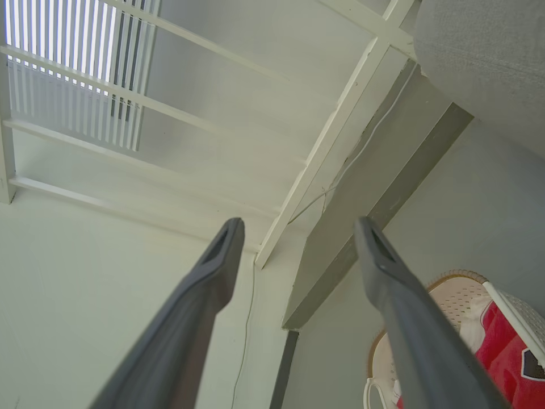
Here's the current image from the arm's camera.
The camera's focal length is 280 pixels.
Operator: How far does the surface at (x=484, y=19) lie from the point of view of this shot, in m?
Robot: 0.235 m
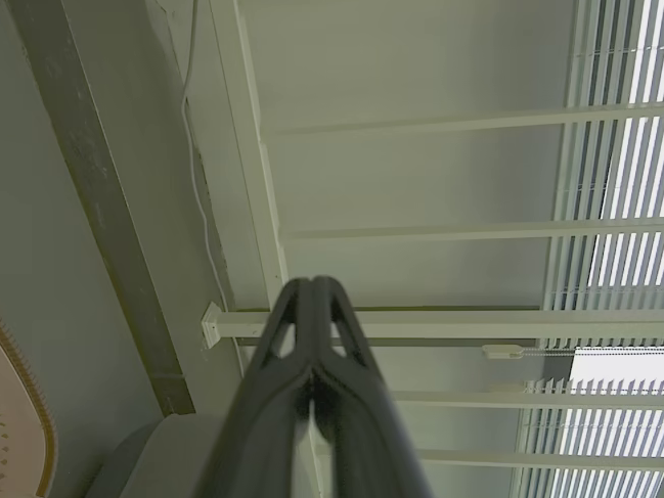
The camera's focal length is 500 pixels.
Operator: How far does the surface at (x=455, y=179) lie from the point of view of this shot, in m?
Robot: 1.047 m
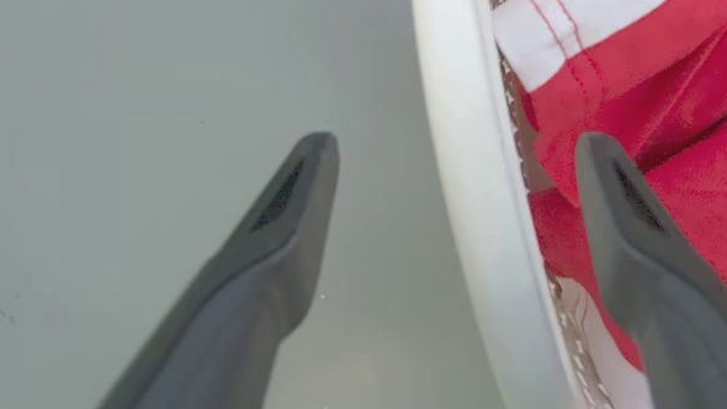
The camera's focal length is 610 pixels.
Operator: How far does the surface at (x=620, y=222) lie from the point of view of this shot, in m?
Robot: 0.079 m
